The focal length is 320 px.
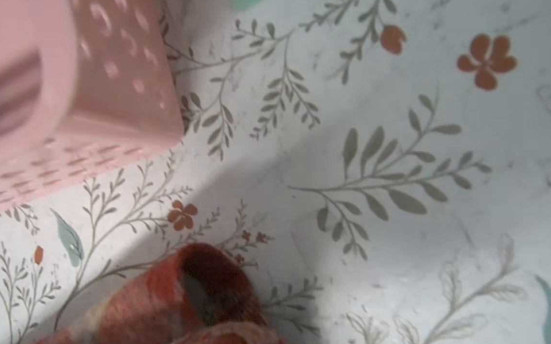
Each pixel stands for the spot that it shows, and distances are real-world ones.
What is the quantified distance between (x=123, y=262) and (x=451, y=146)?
0.510 feet

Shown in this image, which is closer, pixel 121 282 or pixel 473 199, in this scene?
pixel 473 199

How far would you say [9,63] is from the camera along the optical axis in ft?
0.550

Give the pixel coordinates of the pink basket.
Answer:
[82,75]

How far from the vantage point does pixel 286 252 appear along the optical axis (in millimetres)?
142

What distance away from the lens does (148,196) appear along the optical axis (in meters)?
0.157

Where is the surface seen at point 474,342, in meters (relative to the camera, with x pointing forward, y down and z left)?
(0.127, 0.060, -0.074)

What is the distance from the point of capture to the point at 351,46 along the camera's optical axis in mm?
143

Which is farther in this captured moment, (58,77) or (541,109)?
(541,109)

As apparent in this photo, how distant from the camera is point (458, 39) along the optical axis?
0.135 m

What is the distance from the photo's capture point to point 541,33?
0.429 ft

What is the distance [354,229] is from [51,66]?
115 mm

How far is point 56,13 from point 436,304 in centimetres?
14.8

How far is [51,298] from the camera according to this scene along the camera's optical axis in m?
0.165

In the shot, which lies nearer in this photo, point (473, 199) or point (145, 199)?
point (473, 199)

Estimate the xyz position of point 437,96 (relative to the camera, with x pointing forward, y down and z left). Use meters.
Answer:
(0.135, -0.026, -0.060)

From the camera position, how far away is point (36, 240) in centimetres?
16.9
